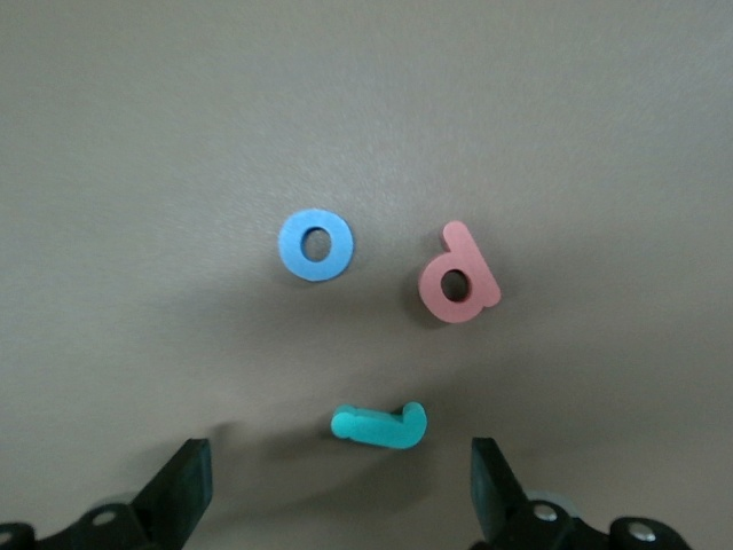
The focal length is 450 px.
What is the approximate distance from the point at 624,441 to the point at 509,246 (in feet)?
0.28

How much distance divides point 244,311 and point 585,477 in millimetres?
142

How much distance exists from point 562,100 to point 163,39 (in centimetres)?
14.1

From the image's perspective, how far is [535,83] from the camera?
15.6 cm

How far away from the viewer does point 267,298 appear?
0.16 m

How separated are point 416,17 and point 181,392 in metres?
0.16

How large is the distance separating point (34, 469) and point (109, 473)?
0.03m

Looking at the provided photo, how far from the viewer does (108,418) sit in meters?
0.16

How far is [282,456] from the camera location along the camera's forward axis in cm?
16.2

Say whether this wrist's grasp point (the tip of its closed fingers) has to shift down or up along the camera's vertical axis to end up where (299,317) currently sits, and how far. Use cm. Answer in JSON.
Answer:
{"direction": "up", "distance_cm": 4.9}

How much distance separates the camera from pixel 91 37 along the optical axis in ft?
0.49

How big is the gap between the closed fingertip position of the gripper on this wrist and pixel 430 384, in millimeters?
40

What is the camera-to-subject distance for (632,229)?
16.1cm

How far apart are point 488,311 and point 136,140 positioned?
0.452 ft

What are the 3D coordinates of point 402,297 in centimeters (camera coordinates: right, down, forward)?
(1.2, 0.6, 16.0)

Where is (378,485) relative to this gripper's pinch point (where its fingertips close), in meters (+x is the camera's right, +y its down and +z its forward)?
(0.013, 0.014, 0.000)

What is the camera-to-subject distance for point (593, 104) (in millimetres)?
158

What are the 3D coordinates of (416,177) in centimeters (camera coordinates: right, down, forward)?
(1.6, -3.6, 15.7)

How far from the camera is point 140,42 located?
0.15 m

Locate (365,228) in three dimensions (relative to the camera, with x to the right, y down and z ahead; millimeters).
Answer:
(-1, -18, 158)

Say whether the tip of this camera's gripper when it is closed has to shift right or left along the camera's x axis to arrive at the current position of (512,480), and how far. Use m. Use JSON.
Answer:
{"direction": "right", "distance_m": 0.049}

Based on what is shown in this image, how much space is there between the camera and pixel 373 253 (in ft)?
0.52
